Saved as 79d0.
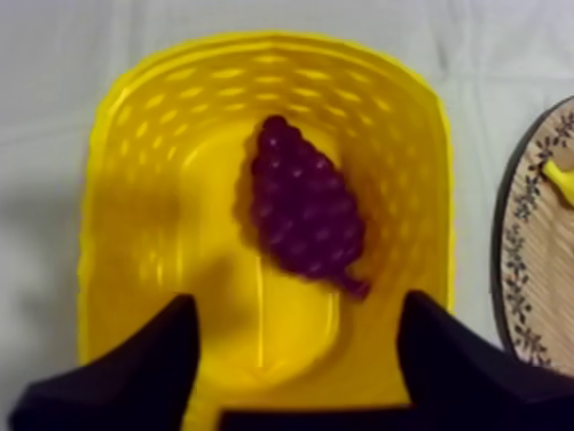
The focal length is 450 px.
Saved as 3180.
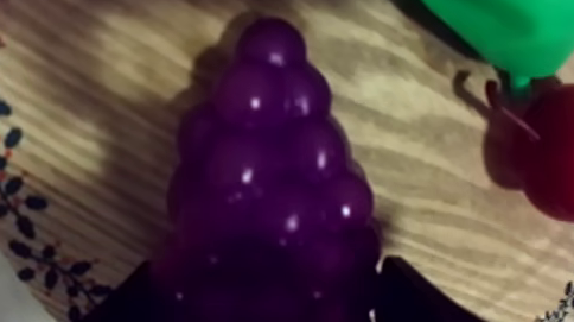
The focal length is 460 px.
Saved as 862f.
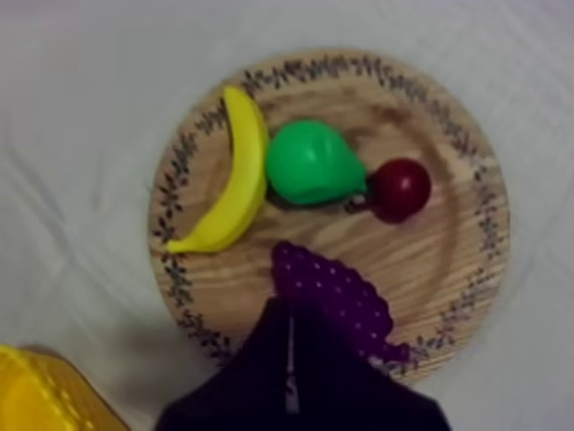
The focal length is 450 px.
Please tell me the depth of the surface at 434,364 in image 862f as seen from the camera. 35 centimetres
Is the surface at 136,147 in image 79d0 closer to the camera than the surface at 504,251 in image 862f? yes
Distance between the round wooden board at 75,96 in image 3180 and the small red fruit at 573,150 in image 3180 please 16 centimetres
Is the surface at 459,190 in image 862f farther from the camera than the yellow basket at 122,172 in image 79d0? yes
